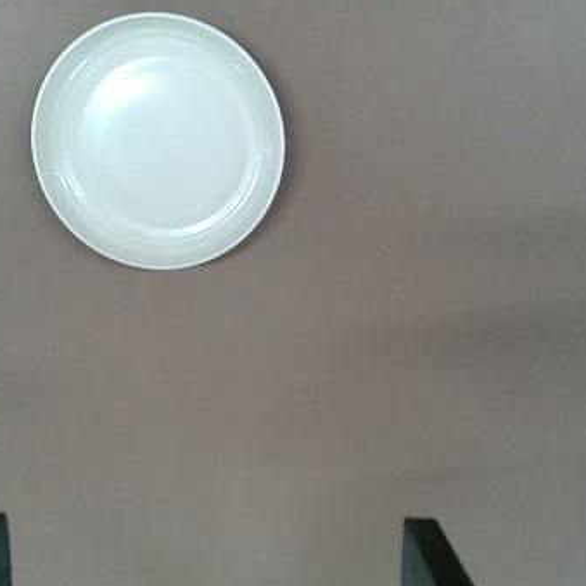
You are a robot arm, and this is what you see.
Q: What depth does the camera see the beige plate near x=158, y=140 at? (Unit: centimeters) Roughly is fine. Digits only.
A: 54
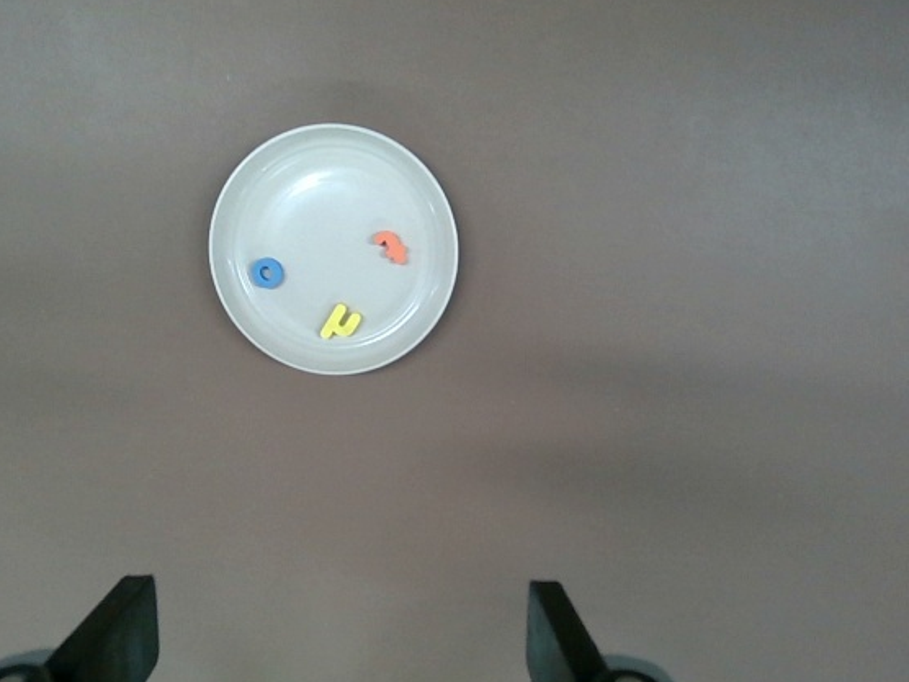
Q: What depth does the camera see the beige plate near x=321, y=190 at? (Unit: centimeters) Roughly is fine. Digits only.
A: 51
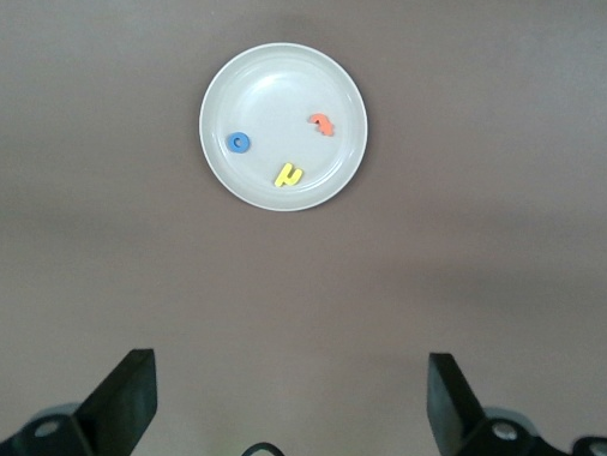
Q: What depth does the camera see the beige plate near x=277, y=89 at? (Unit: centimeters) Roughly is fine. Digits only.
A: 56
